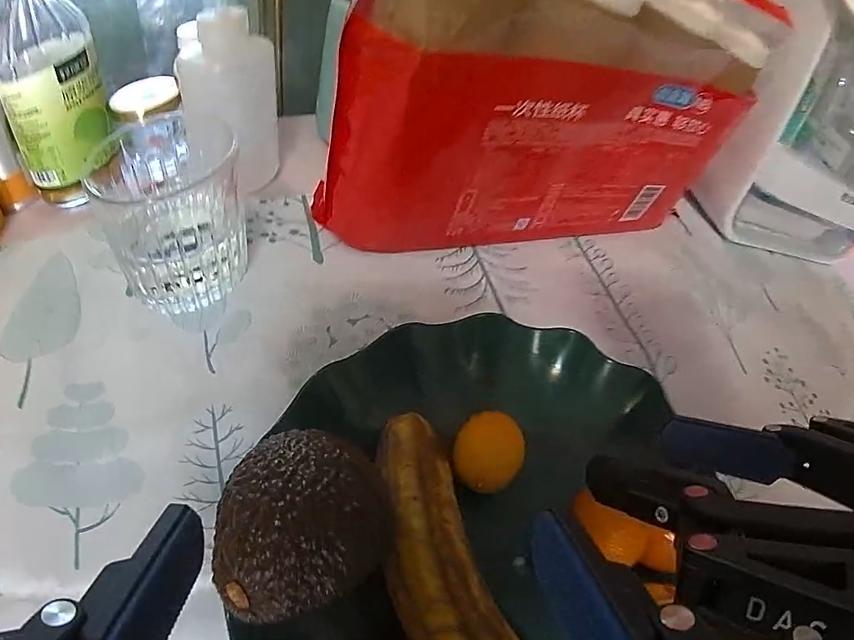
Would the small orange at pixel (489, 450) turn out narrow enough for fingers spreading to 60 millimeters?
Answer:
Yes.
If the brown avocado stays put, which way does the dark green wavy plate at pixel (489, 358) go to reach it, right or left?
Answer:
Left.
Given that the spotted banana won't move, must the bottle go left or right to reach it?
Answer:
Right.
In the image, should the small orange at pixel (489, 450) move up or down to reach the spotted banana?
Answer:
Down.
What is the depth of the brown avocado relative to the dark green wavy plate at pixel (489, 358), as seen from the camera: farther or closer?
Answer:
Closer.
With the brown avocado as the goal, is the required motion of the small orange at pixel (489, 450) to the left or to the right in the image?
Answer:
Left.
